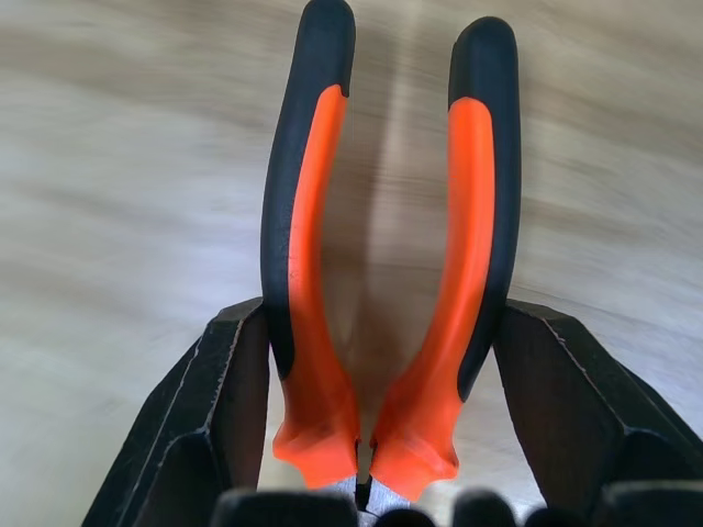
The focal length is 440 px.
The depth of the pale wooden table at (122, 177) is 11.9 centimetres.
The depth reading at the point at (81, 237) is 12.1 centimetres.
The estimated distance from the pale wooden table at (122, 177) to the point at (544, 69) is 11.5 centimetres.
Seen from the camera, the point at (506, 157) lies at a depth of 8.6 centimetres.
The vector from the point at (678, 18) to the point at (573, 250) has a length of 6.2 centimetres.
